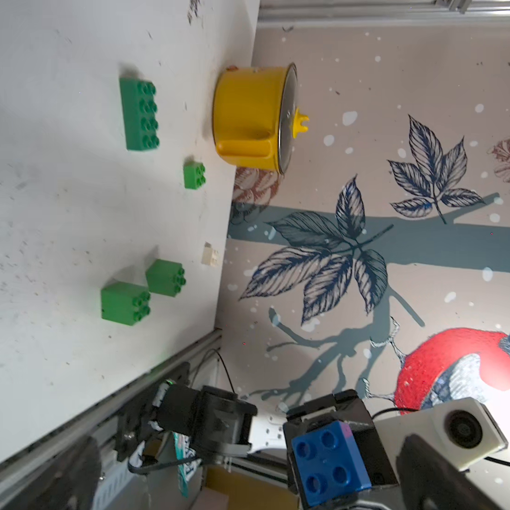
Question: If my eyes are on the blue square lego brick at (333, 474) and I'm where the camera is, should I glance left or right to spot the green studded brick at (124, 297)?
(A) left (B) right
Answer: A

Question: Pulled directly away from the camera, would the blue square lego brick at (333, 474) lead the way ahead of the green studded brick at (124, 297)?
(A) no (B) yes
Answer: A

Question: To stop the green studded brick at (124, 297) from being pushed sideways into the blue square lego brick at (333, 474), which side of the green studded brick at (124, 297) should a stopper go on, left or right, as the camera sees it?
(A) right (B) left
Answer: A

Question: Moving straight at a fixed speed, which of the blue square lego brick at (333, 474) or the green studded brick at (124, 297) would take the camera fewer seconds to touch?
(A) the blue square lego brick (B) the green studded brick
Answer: A

